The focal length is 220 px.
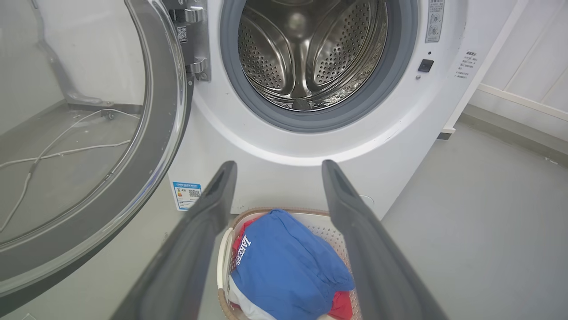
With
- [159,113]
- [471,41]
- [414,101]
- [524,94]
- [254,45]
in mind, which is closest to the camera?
[159,113]

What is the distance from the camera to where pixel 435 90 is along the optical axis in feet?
1.35

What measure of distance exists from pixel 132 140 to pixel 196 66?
0.562ft

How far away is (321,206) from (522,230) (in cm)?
77.3

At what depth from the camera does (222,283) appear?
35.1 cm

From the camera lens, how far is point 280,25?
678mm

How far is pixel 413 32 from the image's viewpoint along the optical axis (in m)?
0.36

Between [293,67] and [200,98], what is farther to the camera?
[293,67]

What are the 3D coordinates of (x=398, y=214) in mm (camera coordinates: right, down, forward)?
(398, 210, 736)

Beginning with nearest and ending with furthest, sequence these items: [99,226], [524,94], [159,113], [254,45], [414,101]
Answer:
[99,226], [159,113], [414,101], [254,45], [524,94]

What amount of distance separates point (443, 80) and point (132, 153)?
0.53 metres

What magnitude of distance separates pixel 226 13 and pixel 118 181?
0.30 meters

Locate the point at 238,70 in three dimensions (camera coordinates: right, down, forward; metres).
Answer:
(-0.080, -0.152, 0.401)

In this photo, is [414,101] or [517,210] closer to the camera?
[414,101]

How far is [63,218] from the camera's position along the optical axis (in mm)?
233

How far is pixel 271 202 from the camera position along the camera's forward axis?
58.8 centimetres

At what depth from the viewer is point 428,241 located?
2.173 ft

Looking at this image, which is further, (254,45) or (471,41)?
(254,45)

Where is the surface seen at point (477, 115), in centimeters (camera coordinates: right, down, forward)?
(129.9, -25.0, 140.0)

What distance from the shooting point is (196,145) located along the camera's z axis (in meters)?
0.47

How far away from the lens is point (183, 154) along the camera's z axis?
484 millimetres

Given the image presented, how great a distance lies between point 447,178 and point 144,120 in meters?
1.11

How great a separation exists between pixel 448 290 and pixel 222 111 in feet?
2.37
